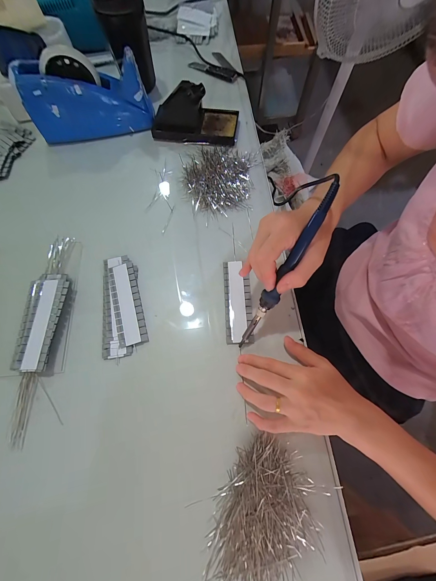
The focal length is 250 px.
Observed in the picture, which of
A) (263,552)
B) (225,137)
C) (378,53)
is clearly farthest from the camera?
(378,53)

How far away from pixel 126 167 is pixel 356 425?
1.766 feet

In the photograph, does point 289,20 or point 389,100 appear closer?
point 289,20

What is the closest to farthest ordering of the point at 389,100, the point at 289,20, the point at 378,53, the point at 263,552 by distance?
the point at 263,552
the point at 378,53
the point at 289,20
the point at 389,100

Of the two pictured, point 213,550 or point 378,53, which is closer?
point 213,550

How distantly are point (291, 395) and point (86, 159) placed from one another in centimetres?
53.0

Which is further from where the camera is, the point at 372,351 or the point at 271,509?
the point at 372,351

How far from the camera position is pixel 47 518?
0.29 m

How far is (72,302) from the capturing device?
0.37m

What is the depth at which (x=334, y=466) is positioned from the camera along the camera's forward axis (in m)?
0.29

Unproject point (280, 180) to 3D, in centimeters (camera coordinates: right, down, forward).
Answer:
(23.1, -40.8, 92.3)

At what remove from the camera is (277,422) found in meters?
0.28

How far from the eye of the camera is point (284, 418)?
28.0cm

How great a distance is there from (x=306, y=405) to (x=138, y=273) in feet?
0.96

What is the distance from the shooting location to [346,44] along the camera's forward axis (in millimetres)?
728

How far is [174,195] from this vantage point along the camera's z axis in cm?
43.3

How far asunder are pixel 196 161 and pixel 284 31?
4.849ft

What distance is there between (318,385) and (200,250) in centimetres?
25.7

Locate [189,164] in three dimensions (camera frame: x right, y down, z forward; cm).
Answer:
(-5.2, -23.3, 45.9)

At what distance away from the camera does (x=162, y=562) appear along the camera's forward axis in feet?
0.89

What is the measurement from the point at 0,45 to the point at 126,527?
0.77 meters

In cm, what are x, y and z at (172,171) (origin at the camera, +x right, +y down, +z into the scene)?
(-8.4, -21.8, 45.6)

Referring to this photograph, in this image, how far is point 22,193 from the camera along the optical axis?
44.4 centimetres
